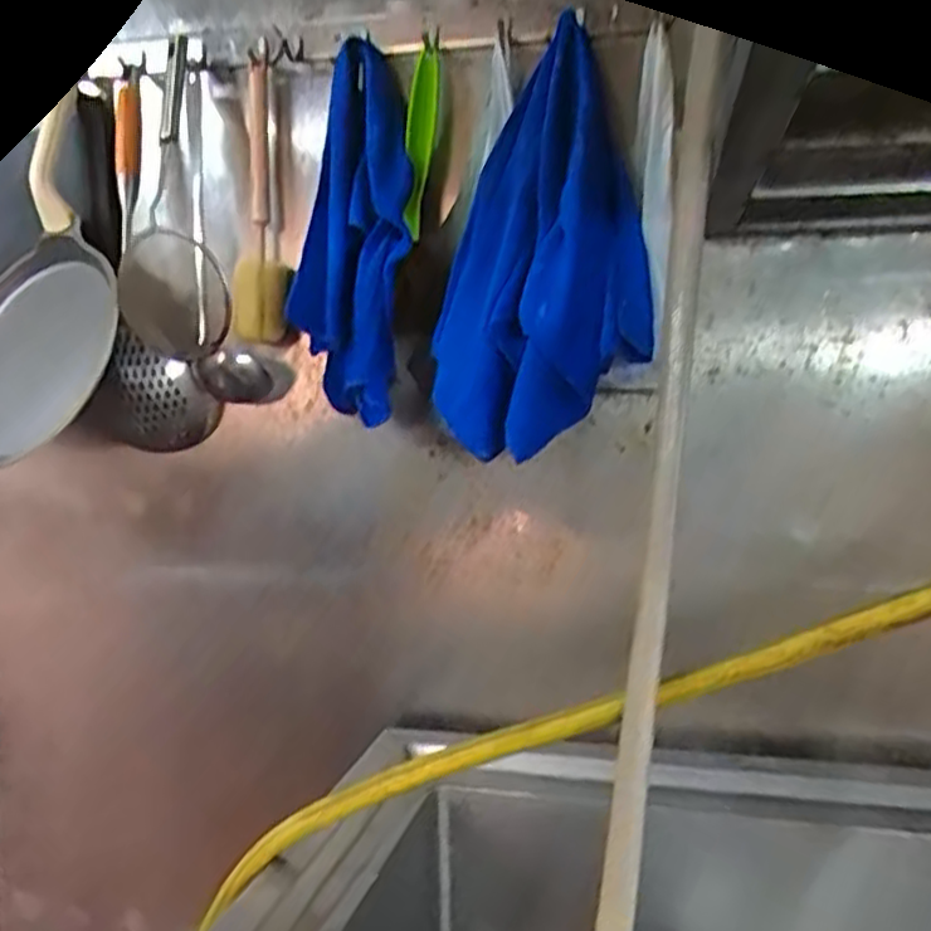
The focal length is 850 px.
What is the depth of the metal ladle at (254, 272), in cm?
84.6
